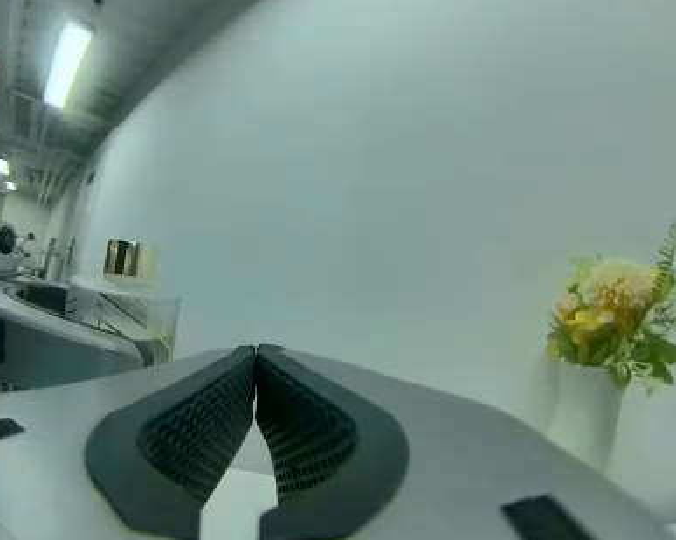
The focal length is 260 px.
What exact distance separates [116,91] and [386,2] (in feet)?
8.281

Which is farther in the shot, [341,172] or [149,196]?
[149,196]

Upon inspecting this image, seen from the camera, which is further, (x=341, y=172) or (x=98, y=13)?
(x=98, y=13)

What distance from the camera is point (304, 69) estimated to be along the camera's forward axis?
542 mm

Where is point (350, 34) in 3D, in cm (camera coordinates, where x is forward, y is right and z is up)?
(48.7, 6.7, 55.2)

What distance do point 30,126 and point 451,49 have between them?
373.1cm

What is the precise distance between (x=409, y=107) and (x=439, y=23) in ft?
0.691

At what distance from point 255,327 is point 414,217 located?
1.231ft

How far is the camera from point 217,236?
632 mm

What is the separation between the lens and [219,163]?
0.666m

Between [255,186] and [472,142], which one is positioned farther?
[255,186]

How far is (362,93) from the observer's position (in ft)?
1.540

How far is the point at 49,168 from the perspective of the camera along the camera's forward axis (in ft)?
7.209

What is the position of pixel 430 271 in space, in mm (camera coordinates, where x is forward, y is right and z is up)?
(403, 136, -5)

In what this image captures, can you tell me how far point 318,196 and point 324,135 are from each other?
0.448ft

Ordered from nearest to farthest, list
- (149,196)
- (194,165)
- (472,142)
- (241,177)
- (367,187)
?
(472,142) → (367,187) → (241,177) → (194,165) → (149,196)

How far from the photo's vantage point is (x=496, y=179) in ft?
1.194

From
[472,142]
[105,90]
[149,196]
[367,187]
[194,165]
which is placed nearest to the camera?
[472,142]

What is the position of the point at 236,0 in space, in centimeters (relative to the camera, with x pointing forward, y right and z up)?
(76.8, -39.7, 126.2)

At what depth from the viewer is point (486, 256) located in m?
0.370

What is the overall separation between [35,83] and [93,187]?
1.297m

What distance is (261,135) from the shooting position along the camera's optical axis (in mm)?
594

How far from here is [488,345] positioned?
36.0 cm
